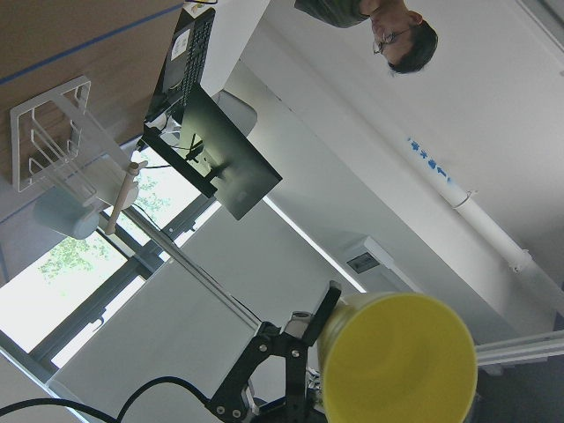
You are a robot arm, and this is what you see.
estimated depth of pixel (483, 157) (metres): 2.66
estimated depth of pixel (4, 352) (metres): 2.05
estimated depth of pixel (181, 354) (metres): 2.42
